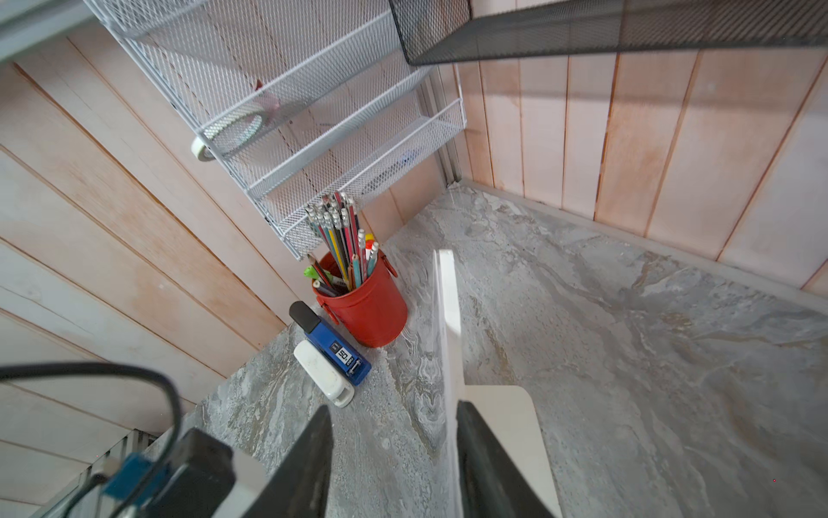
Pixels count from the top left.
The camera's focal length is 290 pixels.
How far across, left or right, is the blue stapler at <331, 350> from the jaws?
9.6 centimeters left to line up with the blue stapler at <331, 350>.

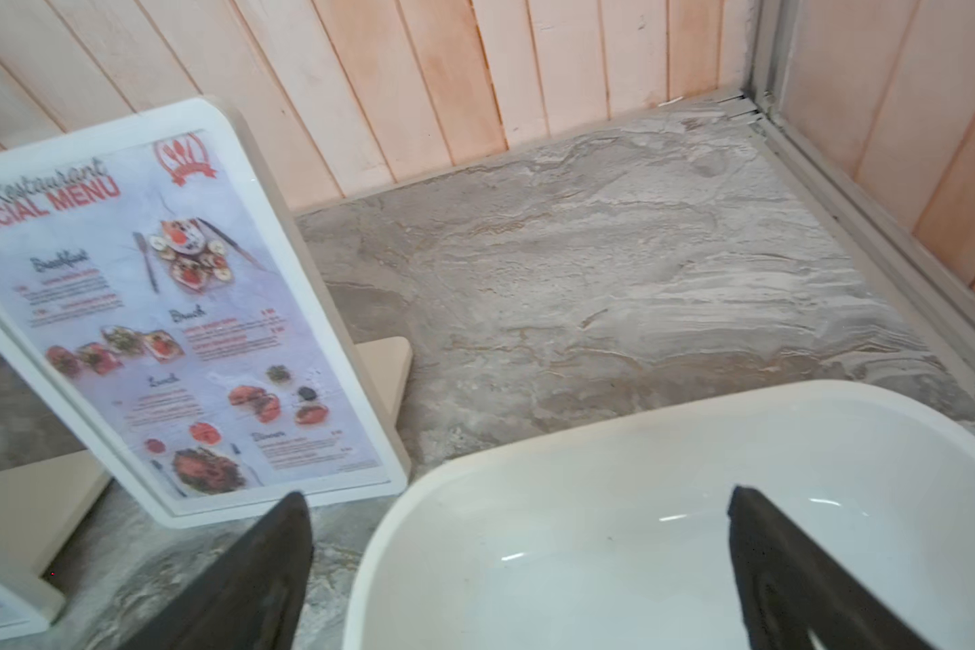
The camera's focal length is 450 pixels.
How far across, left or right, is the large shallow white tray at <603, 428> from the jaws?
2.9 centimeters right to line up with the large shallow white tray at <603, 428>.

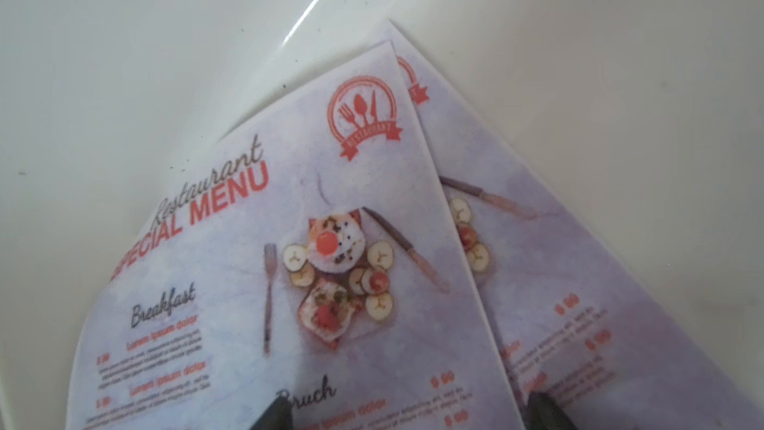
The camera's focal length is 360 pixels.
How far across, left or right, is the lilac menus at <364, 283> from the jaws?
1.9 centimeters left to line up with the lilac menus at <364, 283>.

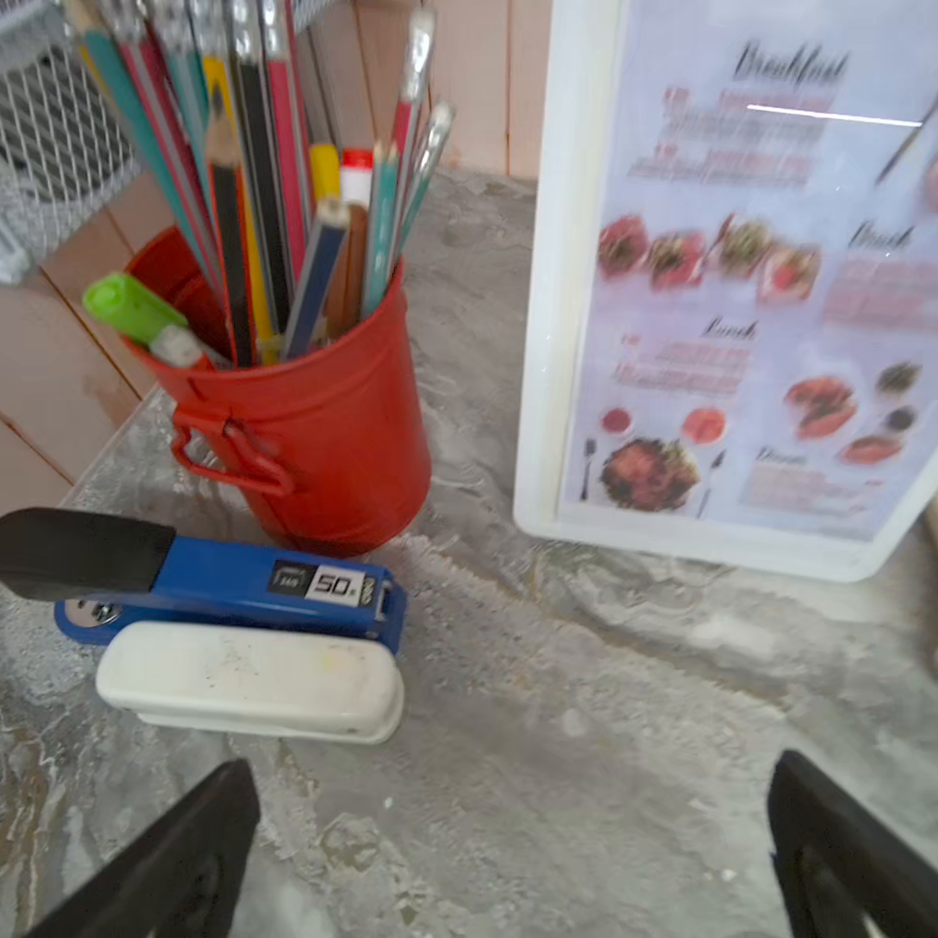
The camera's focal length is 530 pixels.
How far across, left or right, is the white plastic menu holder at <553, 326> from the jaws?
1.6 centimeters right to line up with the white plastic menu holder at <553, 326>.

